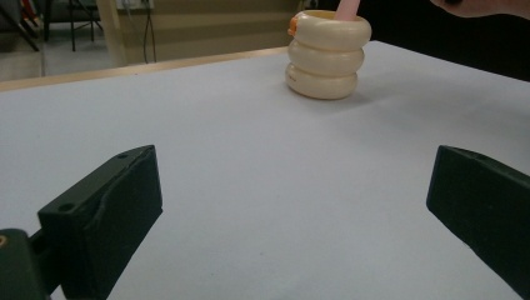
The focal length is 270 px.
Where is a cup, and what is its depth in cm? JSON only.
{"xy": [325, 56], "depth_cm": 33.6}
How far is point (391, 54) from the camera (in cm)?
58.5
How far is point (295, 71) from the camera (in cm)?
36.8
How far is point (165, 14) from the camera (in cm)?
140.7
